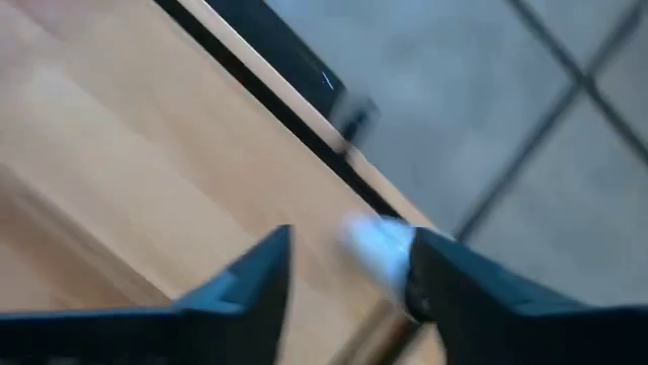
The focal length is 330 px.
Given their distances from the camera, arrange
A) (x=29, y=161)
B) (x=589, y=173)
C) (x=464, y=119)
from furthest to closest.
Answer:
(x=589, y=173), (x=464, y=119), (x=29, y=161)

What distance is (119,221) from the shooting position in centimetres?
30.4

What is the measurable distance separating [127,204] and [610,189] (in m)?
1.95

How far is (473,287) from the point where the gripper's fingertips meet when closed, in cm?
4.4

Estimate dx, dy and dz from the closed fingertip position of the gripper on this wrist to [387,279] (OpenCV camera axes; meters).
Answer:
(0.047, 0.077, 0.220)

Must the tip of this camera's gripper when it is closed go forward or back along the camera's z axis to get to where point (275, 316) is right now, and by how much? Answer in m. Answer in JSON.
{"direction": "back", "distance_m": 0.029}

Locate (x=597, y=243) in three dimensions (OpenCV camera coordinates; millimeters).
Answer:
(1231, 278, 1498)

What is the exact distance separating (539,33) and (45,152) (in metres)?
1.84

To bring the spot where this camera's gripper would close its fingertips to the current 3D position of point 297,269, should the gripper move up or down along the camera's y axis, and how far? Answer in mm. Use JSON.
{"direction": "down", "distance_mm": 69}

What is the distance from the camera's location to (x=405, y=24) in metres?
1.36

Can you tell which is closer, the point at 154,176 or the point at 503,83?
the point at 154,176

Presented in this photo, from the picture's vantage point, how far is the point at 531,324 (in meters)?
0.05

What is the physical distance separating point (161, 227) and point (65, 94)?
14.9 centimetres

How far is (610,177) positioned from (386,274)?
1761 mm

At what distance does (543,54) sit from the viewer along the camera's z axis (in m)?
1.50

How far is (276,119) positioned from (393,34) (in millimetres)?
1189

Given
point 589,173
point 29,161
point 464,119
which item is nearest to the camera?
point 29,161

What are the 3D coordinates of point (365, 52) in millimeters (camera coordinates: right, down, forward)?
(140, -527, 1320)

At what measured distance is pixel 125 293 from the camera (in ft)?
1.12

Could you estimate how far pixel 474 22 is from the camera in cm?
143.3

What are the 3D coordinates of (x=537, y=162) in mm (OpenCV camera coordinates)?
(923, -92, 1457)

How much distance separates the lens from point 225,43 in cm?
34.0

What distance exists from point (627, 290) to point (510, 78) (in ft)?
3.69

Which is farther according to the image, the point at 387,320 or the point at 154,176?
the point at 387,320

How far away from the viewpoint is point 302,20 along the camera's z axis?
127.3cm

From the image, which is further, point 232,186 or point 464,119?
point 464,119

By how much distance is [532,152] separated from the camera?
4.780 feet
